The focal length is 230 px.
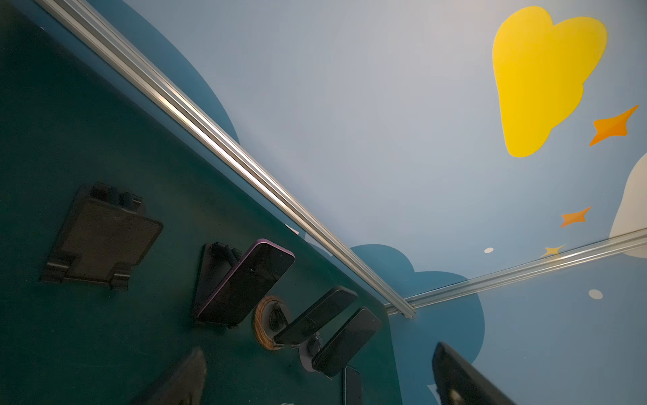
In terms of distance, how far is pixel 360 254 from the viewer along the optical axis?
703 millimetres

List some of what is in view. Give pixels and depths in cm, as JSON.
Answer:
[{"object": "empty black stand", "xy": [101, 238], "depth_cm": 22.2}]

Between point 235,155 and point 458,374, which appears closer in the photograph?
point 458,374

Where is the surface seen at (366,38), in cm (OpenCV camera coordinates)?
(6.8, -24.7, 32.3)

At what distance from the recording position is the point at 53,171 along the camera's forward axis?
0.266 metres

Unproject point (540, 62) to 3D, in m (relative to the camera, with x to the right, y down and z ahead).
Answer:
(0.332, -0.227, 0.340)

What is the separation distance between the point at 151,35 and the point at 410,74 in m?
0.384

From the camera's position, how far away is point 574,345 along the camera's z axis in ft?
1.992

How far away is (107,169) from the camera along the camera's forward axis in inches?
12.27

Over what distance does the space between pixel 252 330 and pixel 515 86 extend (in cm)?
57.5

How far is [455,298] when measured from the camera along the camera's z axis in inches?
32.69

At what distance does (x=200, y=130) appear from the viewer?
14.65 inches

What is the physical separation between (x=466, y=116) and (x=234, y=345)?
53.4 cm

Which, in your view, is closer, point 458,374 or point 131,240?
point 458,374

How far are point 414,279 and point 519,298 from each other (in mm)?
315

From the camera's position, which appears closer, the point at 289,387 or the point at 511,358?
the point at 289,387

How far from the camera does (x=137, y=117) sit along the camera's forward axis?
0.377m

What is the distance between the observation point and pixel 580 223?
59.4cm
